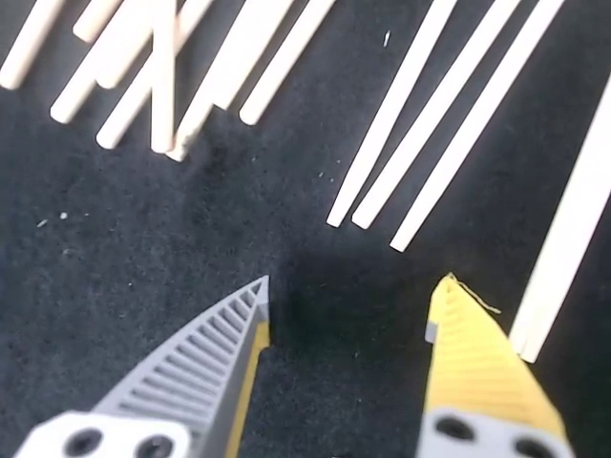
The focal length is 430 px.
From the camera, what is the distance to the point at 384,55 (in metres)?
0.129

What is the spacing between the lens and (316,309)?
137 mm

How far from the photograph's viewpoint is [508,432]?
0.071 meters

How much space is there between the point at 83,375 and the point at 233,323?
0.221 feet

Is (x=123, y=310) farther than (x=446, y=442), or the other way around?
(x=123, y=310)

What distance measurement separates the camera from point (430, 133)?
0.128m

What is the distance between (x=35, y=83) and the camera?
13.4 cm

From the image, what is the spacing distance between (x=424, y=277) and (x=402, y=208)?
22mm

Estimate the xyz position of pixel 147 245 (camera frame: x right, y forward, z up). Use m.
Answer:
(-0.047, 0.137, -0.007)

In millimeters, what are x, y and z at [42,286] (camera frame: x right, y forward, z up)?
(-81, 140, -20)

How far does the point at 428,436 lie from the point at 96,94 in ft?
0.416

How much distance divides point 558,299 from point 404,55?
0.086m

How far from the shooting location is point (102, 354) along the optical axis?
5.53 inches

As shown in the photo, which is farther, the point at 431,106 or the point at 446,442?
the point at 431,106

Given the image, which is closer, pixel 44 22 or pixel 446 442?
pixel 446 442

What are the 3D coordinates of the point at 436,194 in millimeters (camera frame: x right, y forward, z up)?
(42, 129, 9)

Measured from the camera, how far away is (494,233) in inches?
5.20

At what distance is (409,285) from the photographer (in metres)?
0.135

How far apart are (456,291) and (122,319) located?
4.02 inches

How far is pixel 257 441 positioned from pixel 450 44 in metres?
0.136

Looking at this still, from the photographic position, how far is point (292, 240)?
0.443ft
